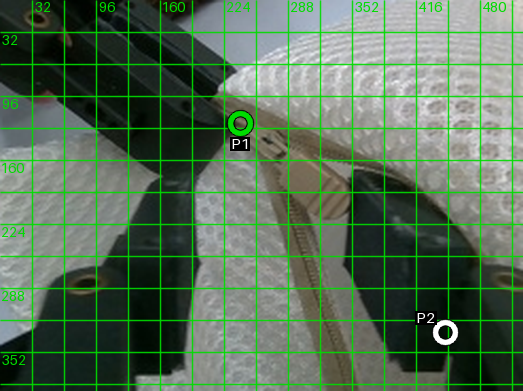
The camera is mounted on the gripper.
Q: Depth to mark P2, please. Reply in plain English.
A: The camera is 2.8 inches from mark P2.
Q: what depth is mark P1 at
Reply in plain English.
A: It's about 4.8 inches away.
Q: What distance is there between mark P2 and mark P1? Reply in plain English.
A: ~2.9 inches
